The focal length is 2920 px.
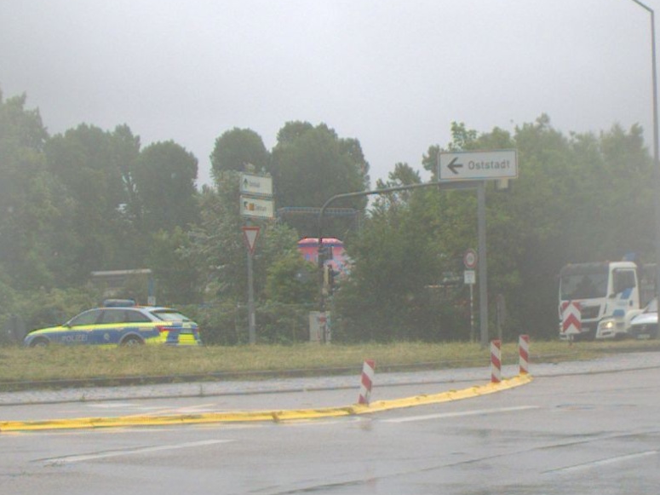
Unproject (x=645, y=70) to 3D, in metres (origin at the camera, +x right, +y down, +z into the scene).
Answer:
(4.92, -2.74, 45.62)

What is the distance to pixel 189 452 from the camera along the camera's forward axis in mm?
24382

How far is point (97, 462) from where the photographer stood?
2325 cm

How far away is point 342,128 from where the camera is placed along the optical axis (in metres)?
45.7

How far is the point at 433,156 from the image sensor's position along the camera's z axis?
45.8 meters

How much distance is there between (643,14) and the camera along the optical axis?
45.2 m

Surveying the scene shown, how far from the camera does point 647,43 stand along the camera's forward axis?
1790 inches

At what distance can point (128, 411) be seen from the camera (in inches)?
1232

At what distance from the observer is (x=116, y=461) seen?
23142mm

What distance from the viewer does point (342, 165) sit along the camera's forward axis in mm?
45681
